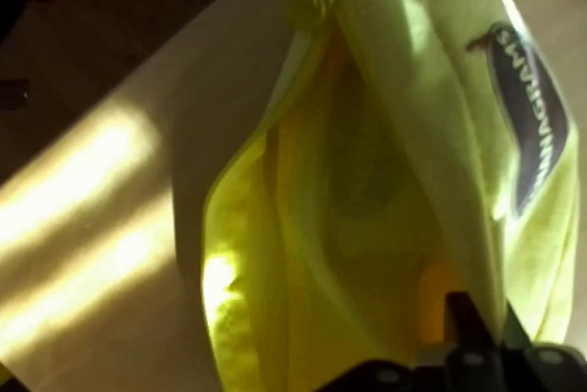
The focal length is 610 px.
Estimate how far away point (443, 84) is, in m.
0.138
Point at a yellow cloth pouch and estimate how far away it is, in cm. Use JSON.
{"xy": [394, 198], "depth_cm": 17.5}
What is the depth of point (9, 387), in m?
1.162
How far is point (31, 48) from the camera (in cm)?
98.7
